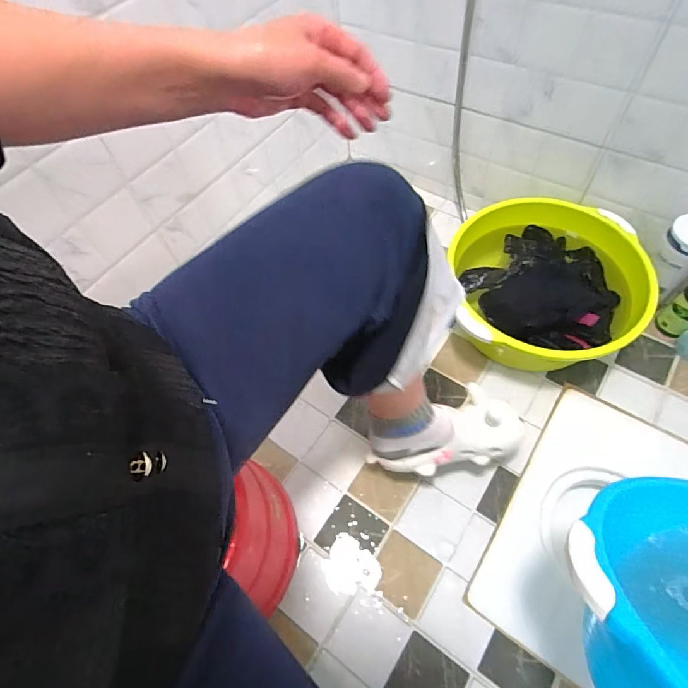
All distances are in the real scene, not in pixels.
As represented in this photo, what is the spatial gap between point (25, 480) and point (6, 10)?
31.5 cm

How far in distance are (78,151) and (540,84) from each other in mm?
784

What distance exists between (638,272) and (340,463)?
658 mm

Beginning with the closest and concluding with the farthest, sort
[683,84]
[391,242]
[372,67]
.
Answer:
[372,67], [391,242], [683,84]

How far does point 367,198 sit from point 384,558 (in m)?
0.577

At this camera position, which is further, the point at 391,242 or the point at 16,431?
the point at 391,242

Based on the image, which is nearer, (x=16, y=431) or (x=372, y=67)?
(x=16, y=431)

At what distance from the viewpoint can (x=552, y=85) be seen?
75.5 cm

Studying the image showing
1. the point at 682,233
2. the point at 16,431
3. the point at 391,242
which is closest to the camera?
the point at 16,431

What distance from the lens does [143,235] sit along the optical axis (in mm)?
749

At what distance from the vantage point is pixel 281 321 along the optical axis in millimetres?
413

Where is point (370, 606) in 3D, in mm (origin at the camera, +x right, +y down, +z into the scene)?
(41, 412, 663)

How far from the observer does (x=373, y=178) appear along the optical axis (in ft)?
1.324

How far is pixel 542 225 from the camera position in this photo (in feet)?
2.933

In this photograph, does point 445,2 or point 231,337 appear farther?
point 445,2

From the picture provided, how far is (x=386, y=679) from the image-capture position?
615 mm

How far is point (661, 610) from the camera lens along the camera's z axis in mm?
452

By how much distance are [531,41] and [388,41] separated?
290mm

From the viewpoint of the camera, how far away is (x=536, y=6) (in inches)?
27.01

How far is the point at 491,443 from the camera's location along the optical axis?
0.672 metres

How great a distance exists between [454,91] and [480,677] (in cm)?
104.4

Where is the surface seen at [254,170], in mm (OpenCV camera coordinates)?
(-199, -387, 940)

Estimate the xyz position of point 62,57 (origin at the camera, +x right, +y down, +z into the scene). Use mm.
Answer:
(-193, -197, 290)
